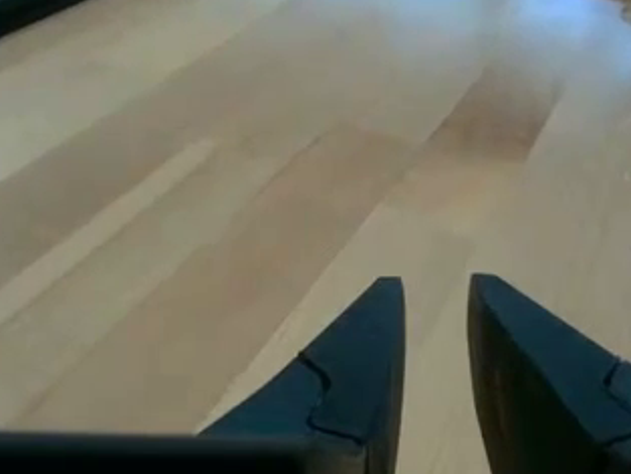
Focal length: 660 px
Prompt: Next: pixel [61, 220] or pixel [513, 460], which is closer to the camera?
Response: Pixel [513, 460].

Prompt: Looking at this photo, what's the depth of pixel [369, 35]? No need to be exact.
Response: About 0.41 m.

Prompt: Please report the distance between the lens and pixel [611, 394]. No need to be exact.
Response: About 0.06 m.

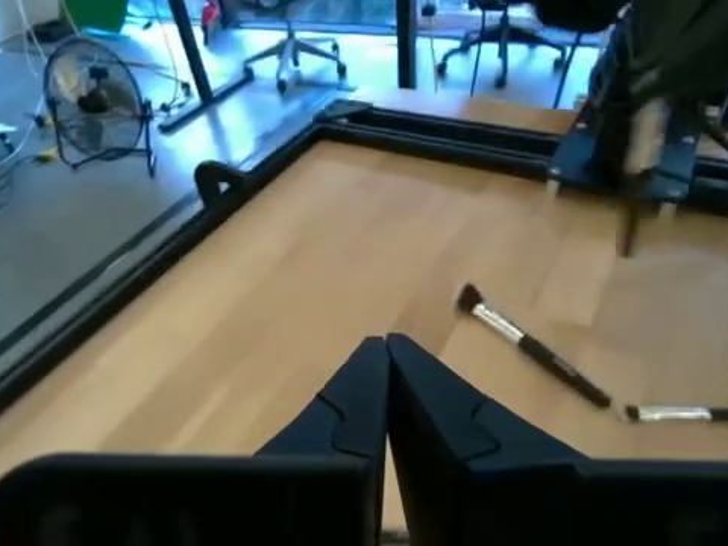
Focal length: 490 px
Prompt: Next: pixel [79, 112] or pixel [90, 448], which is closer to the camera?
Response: Pixel [90, 448].

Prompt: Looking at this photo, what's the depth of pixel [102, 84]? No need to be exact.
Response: About 2.42 m.

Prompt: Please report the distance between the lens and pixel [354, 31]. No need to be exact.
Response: About 3.42 m.

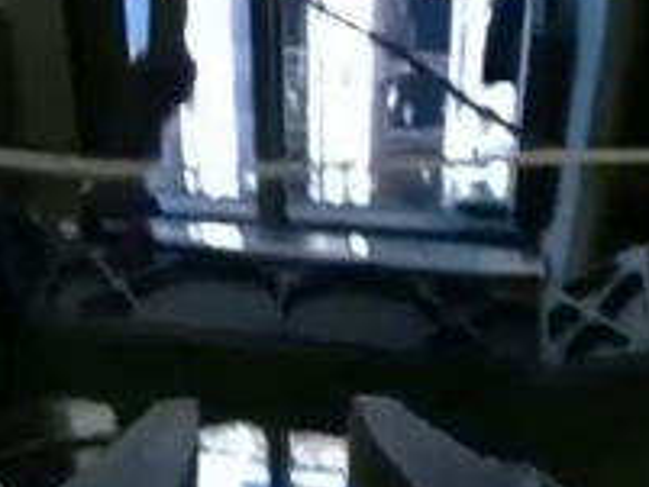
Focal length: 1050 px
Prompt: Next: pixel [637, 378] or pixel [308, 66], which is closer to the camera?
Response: Pixel [637, 378].

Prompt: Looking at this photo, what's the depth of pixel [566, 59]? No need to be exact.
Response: About 0.85 m.

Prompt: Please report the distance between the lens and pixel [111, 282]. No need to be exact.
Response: About 0.33 m.

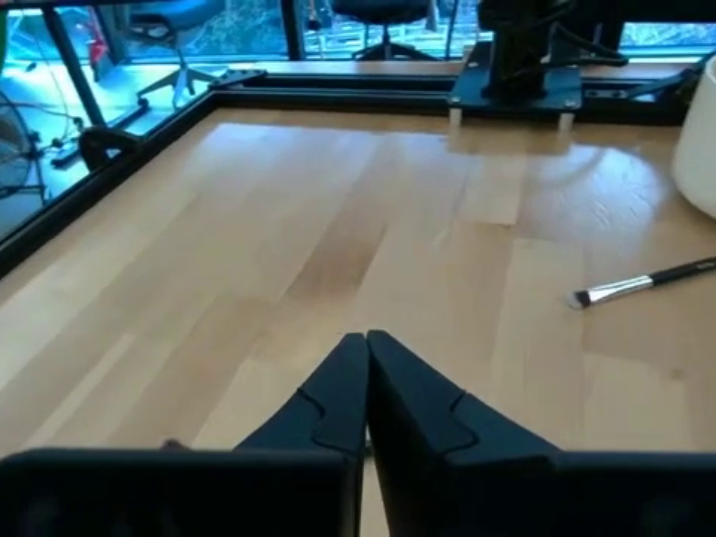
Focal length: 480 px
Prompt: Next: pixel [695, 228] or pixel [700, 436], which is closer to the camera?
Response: Pixel [700, 436].

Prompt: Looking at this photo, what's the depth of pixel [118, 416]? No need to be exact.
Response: About 0.27 m.

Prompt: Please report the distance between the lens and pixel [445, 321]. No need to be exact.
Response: About 0.31 m.

